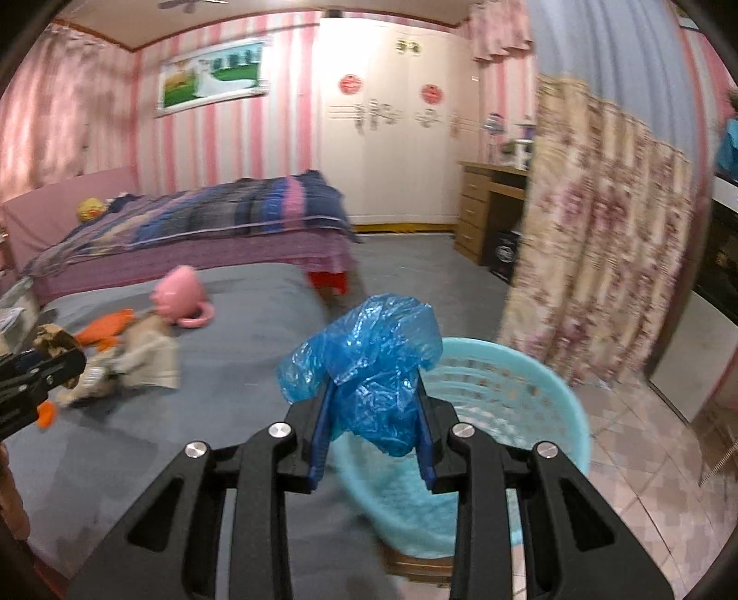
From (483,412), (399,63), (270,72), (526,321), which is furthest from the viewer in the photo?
(270,72)

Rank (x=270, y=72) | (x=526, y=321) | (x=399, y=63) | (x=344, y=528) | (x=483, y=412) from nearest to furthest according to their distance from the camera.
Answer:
(x=344, y=528) < (x=483, y=412) < (x=526, y=321) < (x=399, y=63) < (x=270, y=72)

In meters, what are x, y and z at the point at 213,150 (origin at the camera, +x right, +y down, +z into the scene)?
(-1.682, -1.637, 2.401)

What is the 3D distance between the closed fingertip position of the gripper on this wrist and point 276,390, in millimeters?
176

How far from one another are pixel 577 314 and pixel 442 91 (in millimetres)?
2487

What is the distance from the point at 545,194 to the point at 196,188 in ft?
10.632

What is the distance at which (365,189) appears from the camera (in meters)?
2.417

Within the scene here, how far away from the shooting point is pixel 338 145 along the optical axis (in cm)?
217.7

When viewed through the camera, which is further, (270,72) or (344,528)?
(270,72)

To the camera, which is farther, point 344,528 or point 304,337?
point 304,337

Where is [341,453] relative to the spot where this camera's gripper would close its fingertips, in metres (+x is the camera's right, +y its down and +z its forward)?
(-0.023, 0.081, 0.070)

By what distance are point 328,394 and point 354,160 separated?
8.274 ft

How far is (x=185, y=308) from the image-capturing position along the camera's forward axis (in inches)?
13.97

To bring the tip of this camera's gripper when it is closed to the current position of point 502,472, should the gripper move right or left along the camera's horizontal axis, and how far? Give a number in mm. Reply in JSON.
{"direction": "right", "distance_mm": 32}

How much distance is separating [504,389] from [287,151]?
120.21 inches

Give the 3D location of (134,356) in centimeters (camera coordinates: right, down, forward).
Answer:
(-27.3, 6.2, 24.3)

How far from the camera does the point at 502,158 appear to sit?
6.270 feet

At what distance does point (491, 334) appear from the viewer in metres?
1.225

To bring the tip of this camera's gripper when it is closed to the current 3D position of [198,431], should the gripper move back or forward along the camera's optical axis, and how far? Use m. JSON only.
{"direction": "forward", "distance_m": 0.082}

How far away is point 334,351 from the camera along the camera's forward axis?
109 millimetres

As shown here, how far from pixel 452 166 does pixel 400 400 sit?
2829 millimetres

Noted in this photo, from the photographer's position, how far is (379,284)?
1.667 metres

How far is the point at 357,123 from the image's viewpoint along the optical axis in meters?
2.114

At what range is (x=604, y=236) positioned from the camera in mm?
523

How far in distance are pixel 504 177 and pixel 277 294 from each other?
1726 mm

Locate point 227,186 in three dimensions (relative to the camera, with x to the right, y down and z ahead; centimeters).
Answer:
(-123.0, -101.0, 209.5)

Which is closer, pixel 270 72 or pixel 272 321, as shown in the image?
pixel 272 321
